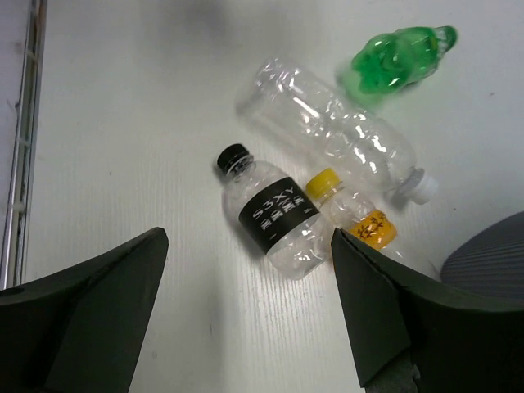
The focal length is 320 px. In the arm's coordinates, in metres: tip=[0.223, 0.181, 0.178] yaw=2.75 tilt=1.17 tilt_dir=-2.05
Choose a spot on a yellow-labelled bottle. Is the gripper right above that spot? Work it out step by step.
Yellow-labelled bottle: pixel (345, 206)
Where the gripper would land: (221, 264)
Gap right in the picture ≈ 0.114 m
Gap up in the picture ≈ 0.055 m
Picture right, in the arm's axes = (cos(yaw), sin(yaw)) = (cos(2.75), sin(2.75)) = (-0.924, 0.382)
Picture up, in the arm's axes = (-sin(yaw), cos(yaw)) = (-0.382, -0.924)
Move = gap right * picture right + gap up * picture up = 0.114 * (-0.924, 0.382) + 0.055 * (-0.382, -0.924) = (-0.126, -0.007) m
Target = tip + move = (0.223, 0.181) + (-0.126, -0.007) = (0.097, 0.174) m
Length of the move = sqrt((-0.126)^2 + (-0.007)^2) = 0.126 m
Lined up (within 0.02 m)? 0.126 >= 0.02, so no
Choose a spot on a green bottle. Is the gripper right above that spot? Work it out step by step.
Green bottle: pixel (401, 57)
Where the gripper would land: (221, 264)
Gap right in the picture ≈ 0.172 m
Gap up in the picture ≈ 0.210 m
Picture right, in the arm's axes = (cos(yaw), sin(yaw)) = (cos(2.75), sin(2.75)) = (-0.924, 0.382)
Picture up, in the arm's axes = (-sin(yaw), cos(yaw)) = (-0.382, -0.924)
Move = gap right * picture right + gap up * picture up = 0.172 * (-0.924, 0.382) + 0.210 * (-0.382, -0.924) = (-0.239, -0.128) m
Target = tip + move = (0.223, 0.181) + (-0.239, -0.128) = (-0.016, 0.053) m
Length of the move = sqrt((-0.239)^2 + (-0.128)^2) = 0.271 m
Lined up (within 0.02 m)? 0.271 >= 0.02, so no
